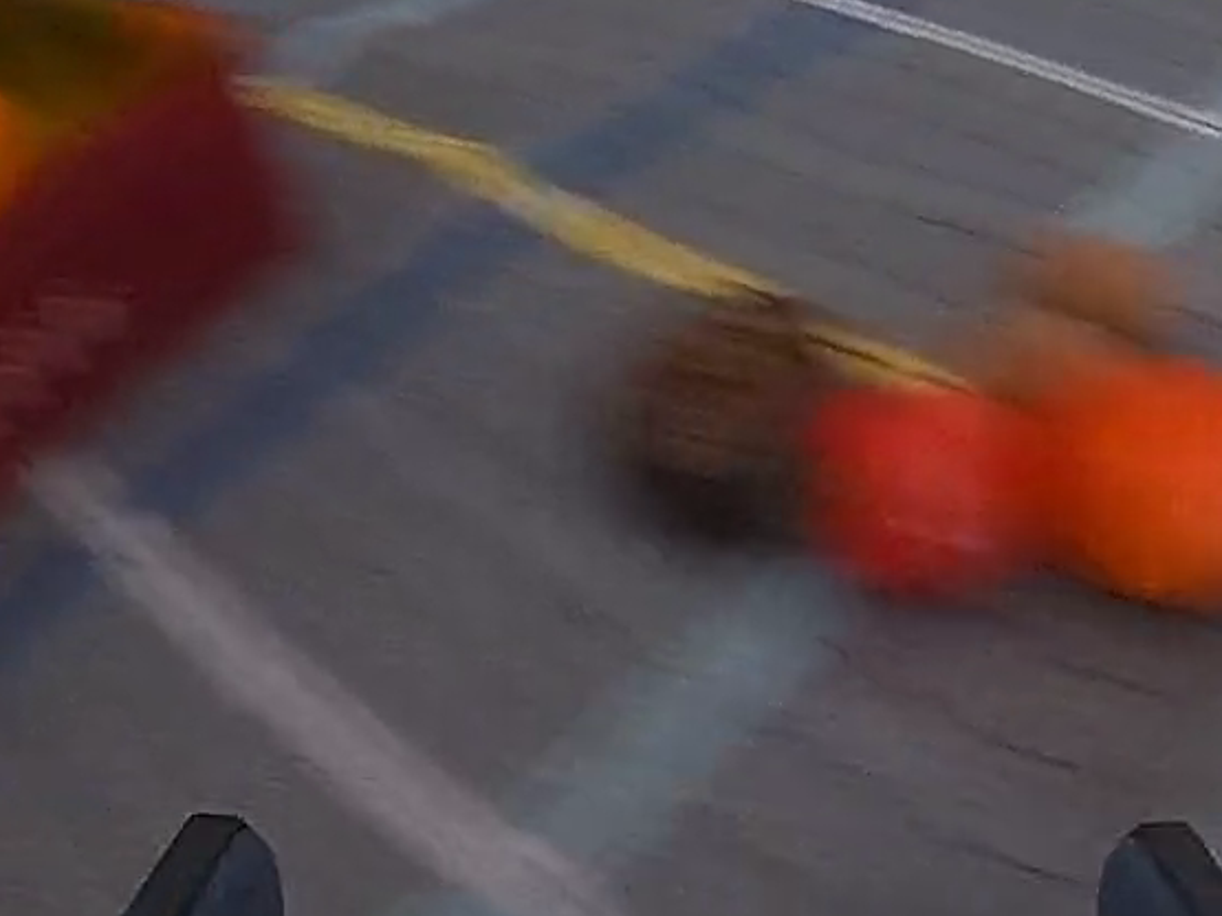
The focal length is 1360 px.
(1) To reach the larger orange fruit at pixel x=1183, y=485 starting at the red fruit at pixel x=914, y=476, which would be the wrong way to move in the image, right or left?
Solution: Left
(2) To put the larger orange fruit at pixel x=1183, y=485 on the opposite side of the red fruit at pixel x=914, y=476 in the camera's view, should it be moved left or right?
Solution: Left
